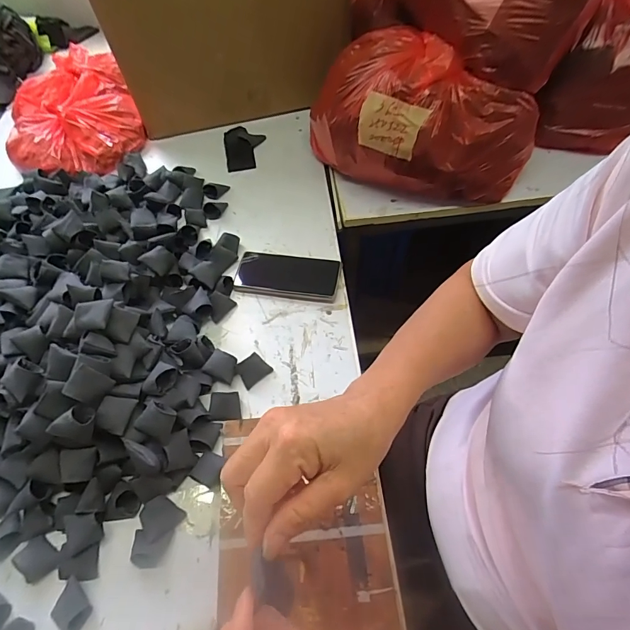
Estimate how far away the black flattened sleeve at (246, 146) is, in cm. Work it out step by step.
Edges: (241, 126), (241, 171)
Real size ≈ 9.0 cm
Apparent size = 171 - 126 = 45 px
Focal length ≈ 400 px
Distance = focal length × real size / apparent size = 400 × 9.0 / 45 = 80.0 cm
